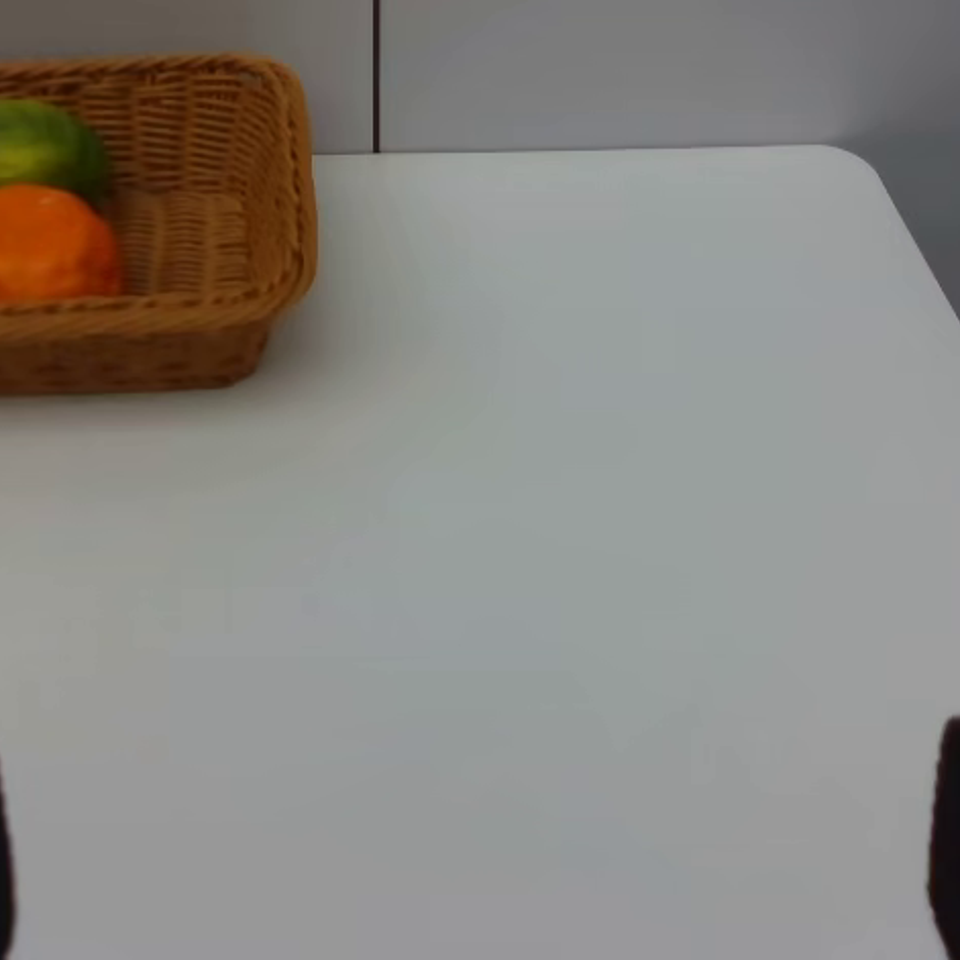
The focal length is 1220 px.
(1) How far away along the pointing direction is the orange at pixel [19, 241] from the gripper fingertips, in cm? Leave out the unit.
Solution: 40.3
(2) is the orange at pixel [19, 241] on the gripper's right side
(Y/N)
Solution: N
